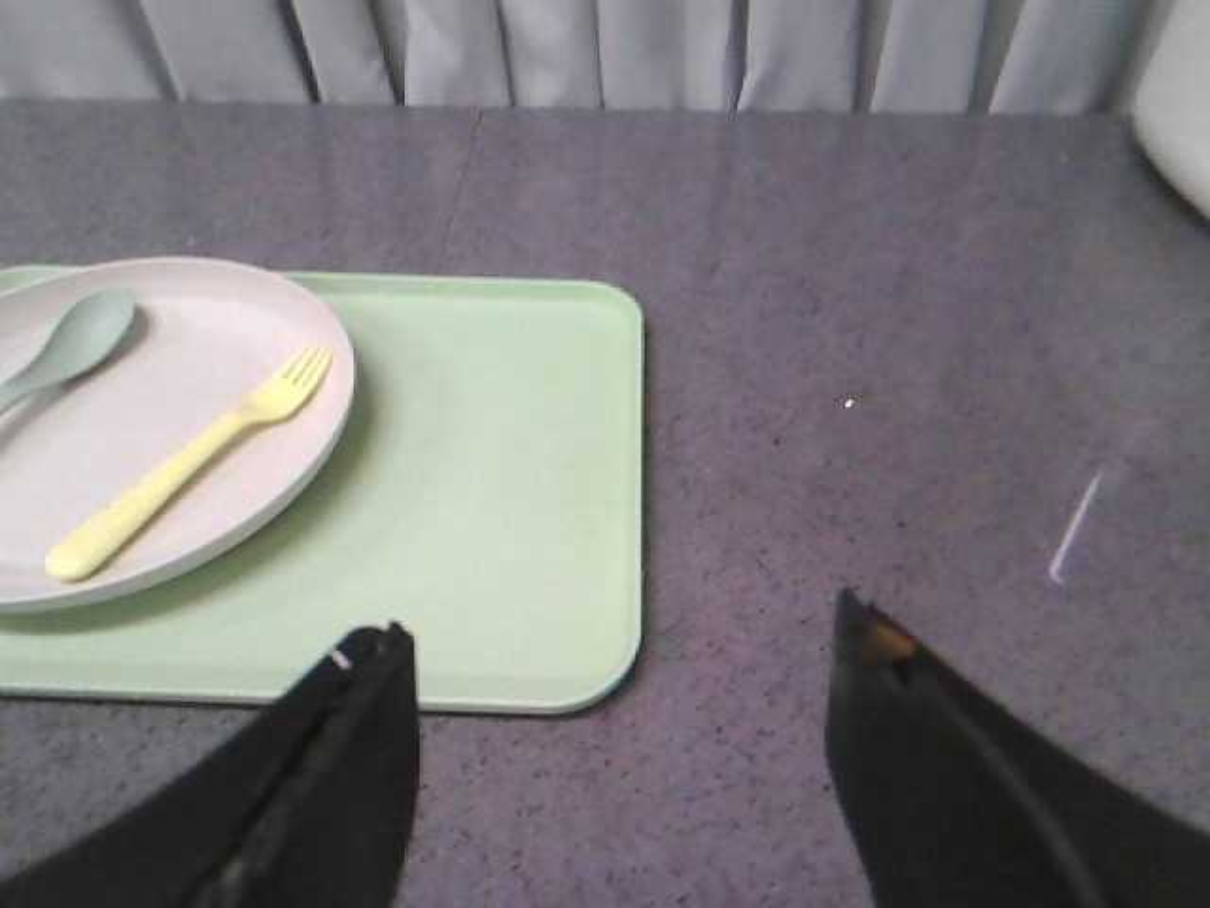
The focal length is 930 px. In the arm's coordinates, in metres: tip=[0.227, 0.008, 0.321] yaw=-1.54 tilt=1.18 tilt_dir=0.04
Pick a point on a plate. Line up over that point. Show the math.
Plate: pixel (216, 330)
Where the gripper would land: below the picture
Offset right in the picture: about -0.214 m
Offset up in the picture: about 0.339 m
Picture right, in the arm's axes = (cos(yaw), sin(yaw)) = (cos(-1.54), sin(-1.54)) = (0.031, -1.000)
Picture up, in the arm's axes = (-sin(yaw), cos(yaw)) = (1.000, 0.031)
Move = offset right * picture right + offset up * picture up = -0.214 * (0.031, -1.000) + 0.339 * (1.000, 0.031) = (0.332, 0.225) m
Target = tip + move = (0.227, 0.008) + (0.332, 0.225) = (0.559, 0.233) m
Distance to move = sqrt(0.332^2 + 0.225^2) = 0.401 m
Lined up before moving (within 0.02 m)? 0.401 >= 0.02, so no
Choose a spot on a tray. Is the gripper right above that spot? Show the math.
Tray: pixel (473, 511)
Where the gripper would land: below the picture
Offset right in the picture: about -0.065 m
Offset up in the picture: about 0.212 m
Picture right, in the arm's axes = (cos(yaw), sin(yaw)) = (cos(-1.54), sin(-1.54)) = (0.031, -1.000)
Picture up, in the arm's axes = (-sin(yaw), cos(yaw)) = (1.000, 0.031)
Move = offset right * picture right + offset up * picture up = -0.065 * (0.031, -1.000) + 0.212 * (1.000, 0.031) = (0.210, 0.072) m
Target = tip + move = (0.227, 0.008) + (0.210, 0.072) = (0.437, 0.080) m
Distance to move = sqrt(0.210^2 + 0.072^2) = 0.222 m
Lined up (within 0.02 m)? 0.222 >= 0.02, so no
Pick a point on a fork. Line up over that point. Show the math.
Fork: pixel (275, 401)
Where the gripper would land: below the picture
Offset right in the picture: about -0.167 m
Offset up in the picture: about 0.278 m
Picture right, in the arm's axes = (cos(yaw), sin(yaw)) = (cos(-1.54), sin(-1.54)) = (0.031, -1.000)
Picture up, in the arm's axes = (-sin(yaw), cos(yaw)) = (1.000, 0.031)
Move = offset right * picture right + offset up * picture up = -0.167 * (0.031, -1.000) + 0.278 * (1.000, 0.031) = (0.273, 0.176) m
Target = tip + move = (0.227, 0.008) + (0.273, 0.176) = (0.500, 0.184) m
Distance to move = sqrt(0.273^2 + 0.176^2) = 0.325 m
Lined up before moving (within 0.02 m)? 0.325 >= 0.02, so no
